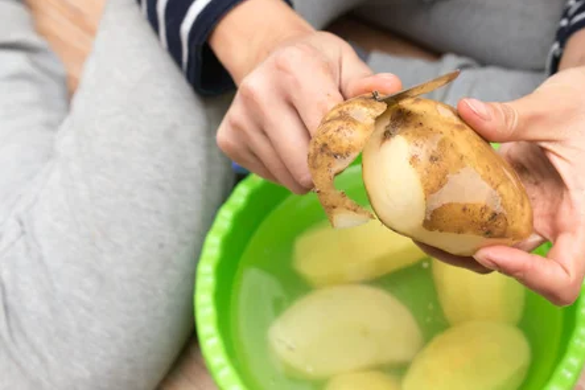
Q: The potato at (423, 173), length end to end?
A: 12.1 cm.
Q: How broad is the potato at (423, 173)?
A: 7.1 cm.
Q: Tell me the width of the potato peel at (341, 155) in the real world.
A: 2.4 cm.
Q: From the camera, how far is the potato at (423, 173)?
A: 56.8 cm.
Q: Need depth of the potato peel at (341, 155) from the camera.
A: 54.8 cm.
